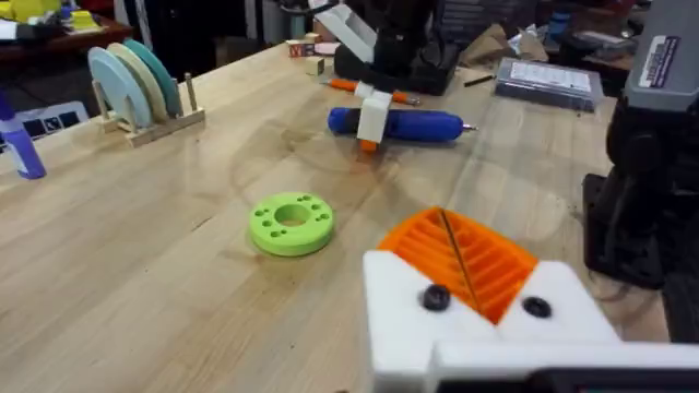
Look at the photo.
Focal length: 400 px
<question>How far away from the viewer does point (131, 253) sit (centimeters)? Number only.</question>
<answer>39.0</answer>
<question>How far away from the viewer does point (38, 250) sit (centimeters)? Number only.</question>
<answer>38.7</answer>
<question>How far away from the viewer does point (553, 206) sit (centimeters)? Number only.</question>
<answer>50.2</answer>
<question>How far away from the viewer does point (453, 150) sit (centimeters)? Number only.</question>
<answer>60.5</answer>
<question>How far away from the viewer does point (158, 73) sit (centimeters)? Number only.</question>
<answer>54.7</answer>
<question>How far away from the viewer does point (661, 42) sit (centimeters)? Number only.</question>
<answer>33.7</answer>
